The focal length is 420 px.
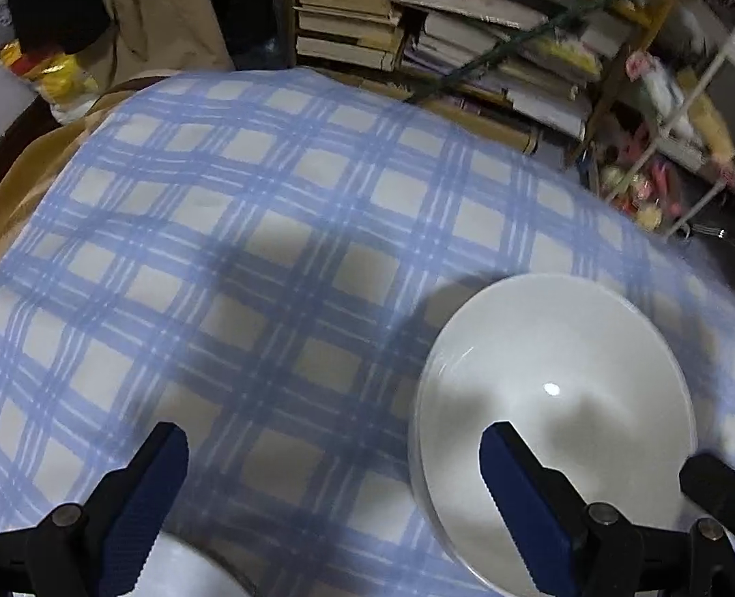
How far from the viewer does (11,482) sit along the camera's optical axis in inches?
5.80

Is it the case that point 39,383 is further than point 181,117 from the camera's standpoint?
No

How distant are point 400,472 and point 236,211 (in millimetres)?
164

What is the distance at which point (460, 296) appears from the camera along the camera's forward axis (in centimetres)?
22.2

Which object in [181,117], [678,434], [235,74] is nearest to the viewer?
[678,434]

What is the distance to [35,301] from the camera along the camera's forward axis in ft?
0.632

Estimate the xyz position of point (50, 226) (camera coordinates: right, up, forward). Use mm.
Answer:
(-213, 52, 223)

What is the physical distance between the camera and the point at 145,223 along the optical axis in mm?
221

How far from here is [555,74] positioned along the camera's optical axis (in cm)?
72.8

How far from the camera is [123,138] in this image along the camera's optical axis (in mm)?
259

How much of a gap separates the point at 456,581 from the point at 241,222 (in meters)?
0.216

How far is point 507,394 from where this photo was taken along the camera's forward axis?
0.190 metres

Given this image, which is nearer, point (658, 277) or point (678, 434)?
point (678, 434)

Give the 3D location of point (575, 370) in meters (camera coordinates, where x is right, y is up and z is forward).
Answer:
(0.104, -0.035, 0.189)

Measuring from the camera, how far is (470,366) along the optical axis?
17.1 centimetres

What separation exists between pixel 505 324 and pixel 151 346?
6.51 inches

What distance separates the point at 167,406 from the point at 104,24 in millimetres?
797
